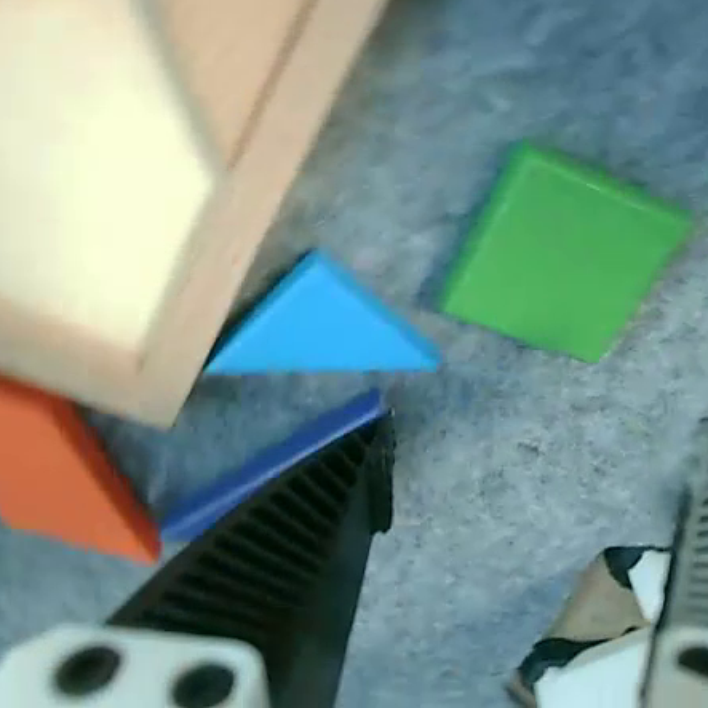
Width-wise, the green square at <568, 248> comes in at four centimetres.
By my estimate, the small blue triangle at <318, 323> is fourteen centimetres from the camera.
Measured in 3D, the distance from the green square at <568, 248> to the small blue triangle at <318, 323> is five centimetres.
From the viewpoint of this photo, the green square at <568, 248> is thirteen centimetres away.
